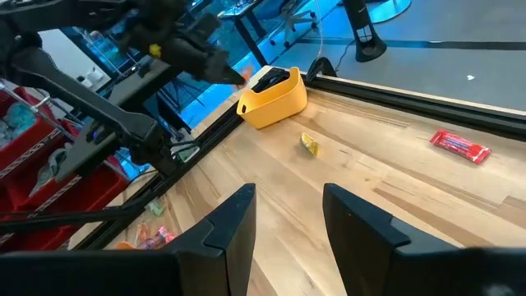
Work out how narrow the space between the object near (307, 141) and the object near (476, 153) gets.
16.7 cm
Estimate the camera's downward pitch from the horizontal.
34 degrees
